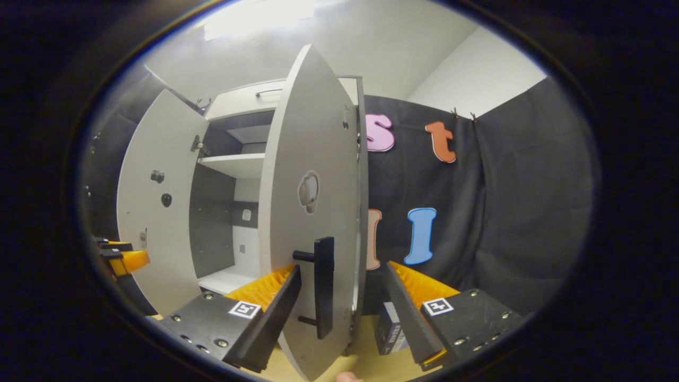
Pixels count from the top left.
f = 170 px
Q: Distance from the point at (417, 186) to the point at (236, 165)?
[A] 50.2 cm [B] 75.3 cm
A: B
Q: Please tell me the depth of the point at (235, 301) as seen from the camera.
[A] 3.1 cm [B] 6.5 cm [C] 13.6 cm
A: B
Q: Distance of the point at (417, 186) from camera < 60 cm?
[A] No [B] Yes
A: A
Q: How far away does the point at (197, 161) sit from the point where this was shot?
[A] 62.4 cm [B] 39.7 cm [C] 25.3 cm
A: B
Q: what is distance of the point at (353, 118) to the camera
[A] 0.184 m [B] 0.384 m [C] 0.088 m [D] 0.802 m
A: B
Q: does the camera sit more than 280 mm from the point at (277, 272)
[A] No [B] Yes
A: A
